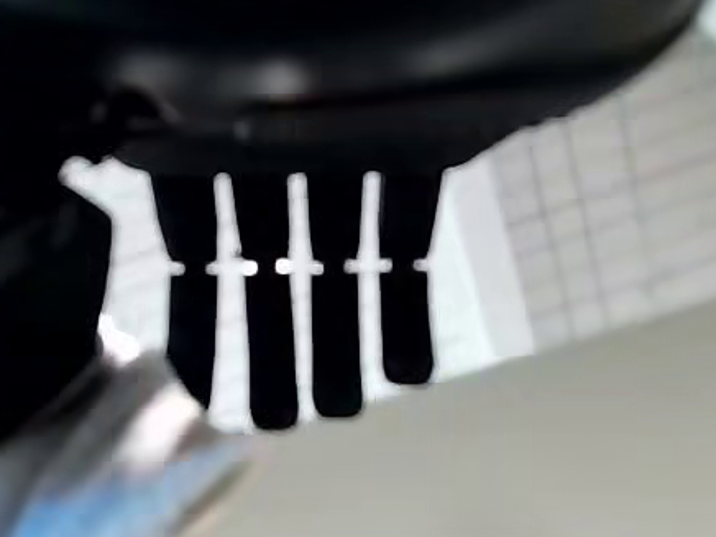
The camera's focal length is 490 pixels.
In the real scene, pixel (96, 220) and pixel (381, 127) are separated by 40 mm, point to point.
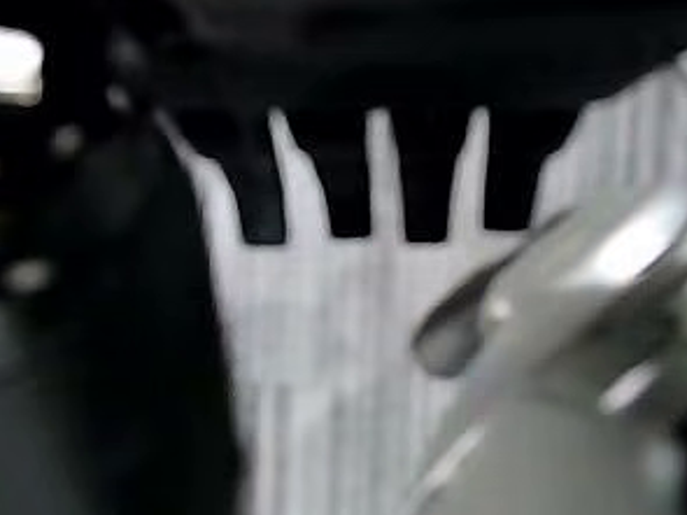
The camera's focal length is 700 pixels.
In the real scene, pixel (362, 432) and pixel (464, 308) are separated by 141 mm, point to point.
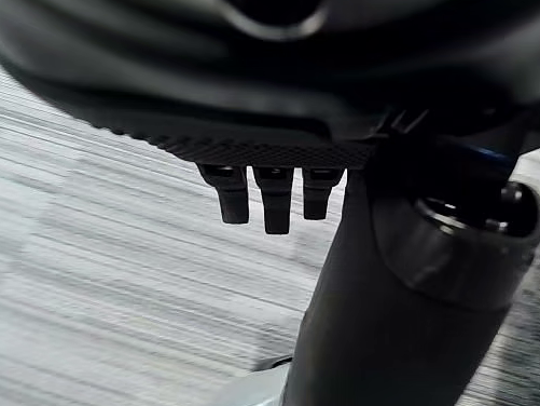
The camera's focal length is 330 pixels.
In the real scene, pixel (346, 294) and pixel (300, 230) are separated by 523 mm, point to point.
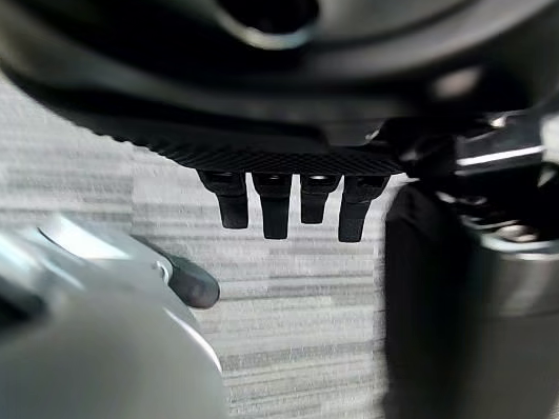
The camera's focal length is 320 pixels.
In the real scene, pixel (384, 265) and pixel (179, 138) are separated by 56 mm, point to point.
